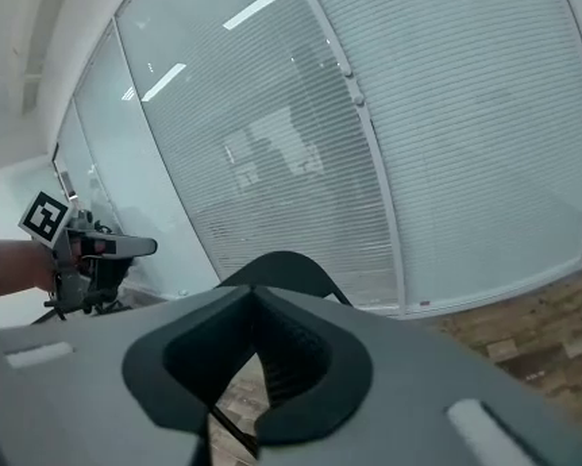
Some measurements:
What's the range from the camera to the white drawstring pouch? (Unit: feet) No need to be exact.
no white drawstring pouch in this image
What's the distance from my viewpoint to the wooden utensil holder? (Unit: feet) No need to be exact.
can't see any wooden utensil holder
